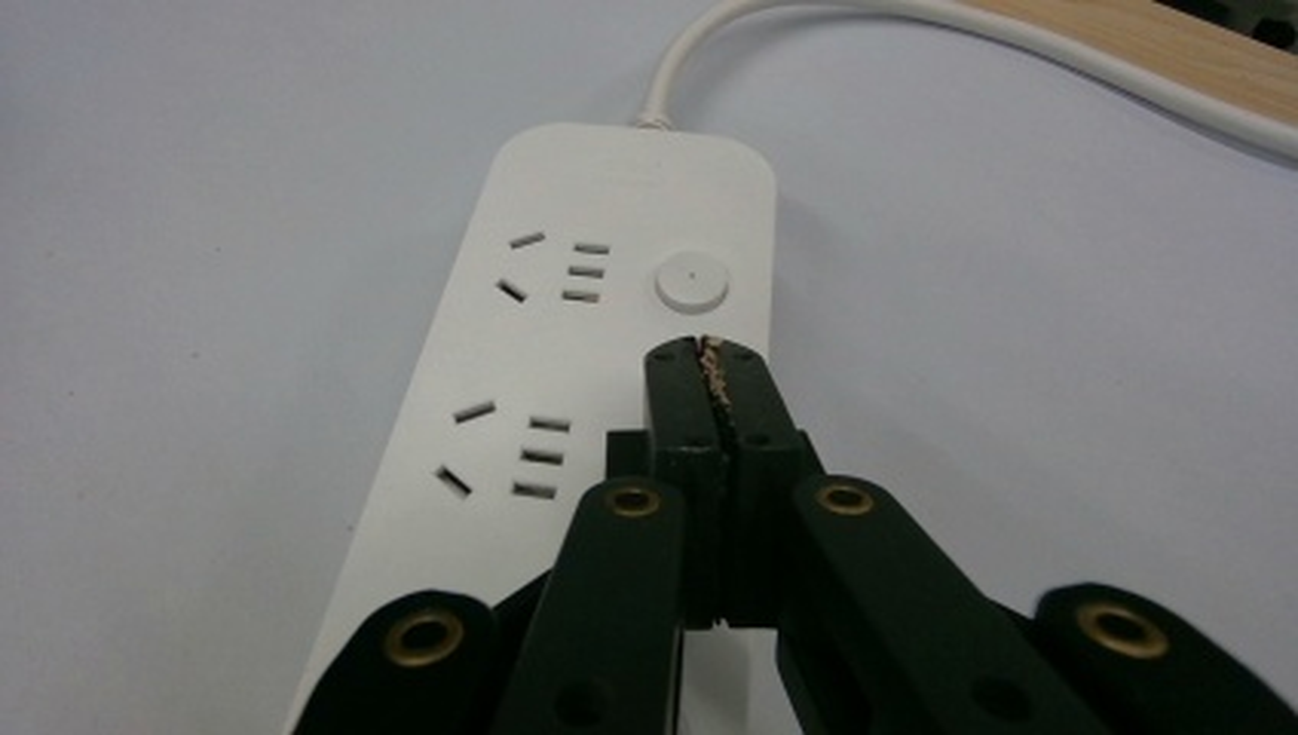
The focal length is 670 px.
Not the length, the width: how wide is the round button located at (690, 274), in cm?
Approximately 1.4 centimetres.
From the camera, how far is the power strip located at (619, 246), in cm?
Depth: 14.2 centimetres.
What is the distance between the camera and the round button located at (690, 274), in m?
Its depth is about 0.136 metres.
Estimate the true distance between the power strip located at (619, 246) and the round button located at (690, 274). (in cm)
About 1.7 centimetres apart.
